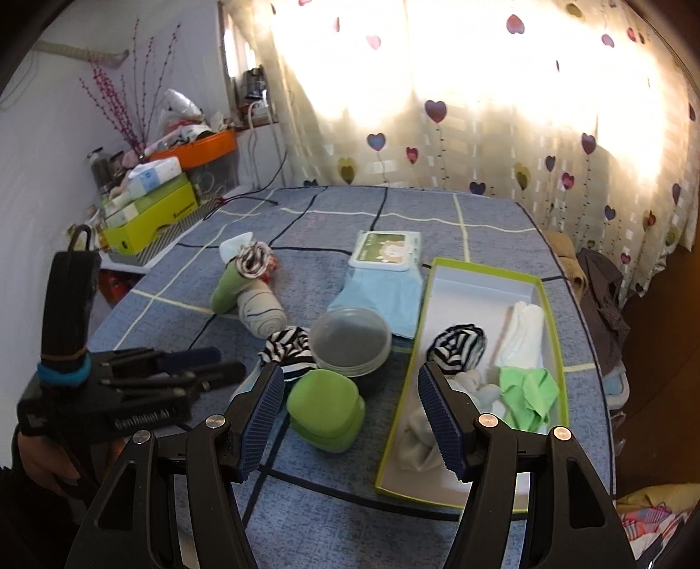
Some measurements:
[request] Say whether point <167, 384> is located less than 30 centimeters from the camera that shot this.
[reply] yes
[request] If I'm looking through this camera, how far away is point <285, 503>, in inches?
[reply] 6.6
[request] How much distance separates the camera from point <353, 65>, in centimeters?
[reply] 48.2
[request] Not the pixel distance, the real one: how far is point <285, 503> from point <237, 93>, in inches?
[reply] 39.8
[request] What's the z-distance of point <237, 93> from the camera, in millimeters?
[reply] 638
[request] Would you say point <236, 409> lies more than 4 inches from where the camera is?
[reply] no
